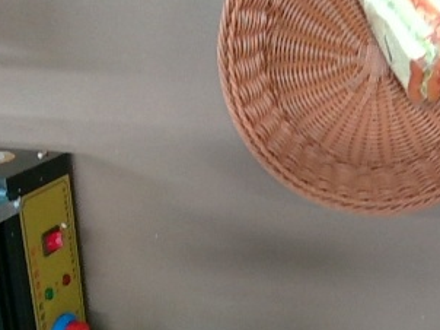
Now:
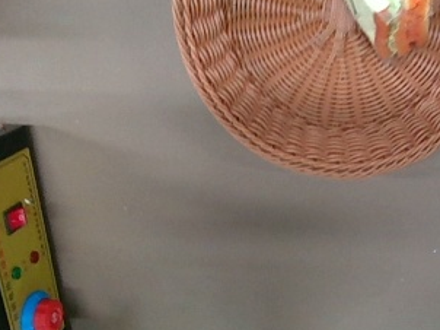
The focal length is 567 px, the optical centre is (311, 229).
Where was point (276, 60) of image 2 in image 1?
[311, 100]
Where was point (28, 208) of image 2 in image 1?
[64, 231]
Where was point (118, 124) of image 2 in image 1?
[156, 155]
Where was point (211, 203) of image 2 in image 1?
[240, 234]
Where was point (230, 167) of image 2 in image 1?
[261, 200]
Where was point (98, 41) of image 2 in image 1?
[142, 77]
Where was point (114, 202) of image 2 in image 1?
[146, 229]
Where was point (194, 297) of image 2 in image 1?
[217, 325]
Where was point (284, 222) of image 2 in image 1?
[310, 256]
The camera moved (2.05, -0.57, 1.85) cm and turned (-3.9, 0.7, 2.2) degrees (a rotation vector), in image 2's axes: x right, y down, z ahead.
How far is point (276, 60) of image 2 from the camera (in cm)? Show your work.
Same point in image 1: (311, 100)
Lens distortion: small
Corrected for the turn = (311, 100) rotated by (3.9, -0.7, -2.2) degrees = (298, 59)
Disparity in x = 298 - 276 = 22 px
Pixels from centre = 298 - 311 = -13 px
Depth = (focal length * move right - pixels from centre * move ahead) / disparity = (567 * 2.05 - (-13) * 1.85) / 22 = (1162.35 - (-24.05)) / 22 = 1186.4 / 22 = 53.9 cm
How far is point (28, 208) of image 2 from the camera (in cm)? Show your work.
Same point in image 1: (64, 231)
Lens distortion: small
Corrected for the turn = (64, 231) rotated by (3.9, -0.7, -2.2) degrees = (55, 202)
Disparity in x = 55 - 28 = 27 px
Pixels from centre = 55 - 311 = -256 px
Depth = (focal length * move right - pixels from centre * move ahead) / disparity = (567 * 2.05 - (-256) * 1.85) / 27 = (1162.35 - (-473.6)) / 27 = 1635.95 / 27 = 60.6 cm
